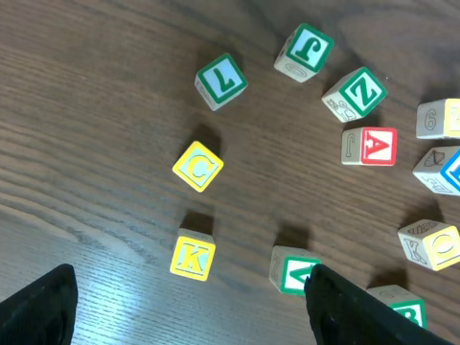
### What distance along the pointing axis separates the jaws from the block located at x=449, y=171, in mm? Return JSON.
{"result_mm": 154}

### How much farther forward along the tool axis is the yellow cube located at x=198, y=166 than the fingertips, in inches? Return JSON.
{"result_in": 6}

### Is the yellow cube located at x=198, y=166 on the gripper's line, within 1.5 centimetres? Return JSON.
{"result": false}

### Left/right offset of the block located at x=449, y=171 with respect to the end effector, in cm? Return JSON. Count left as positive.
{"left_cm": -21}

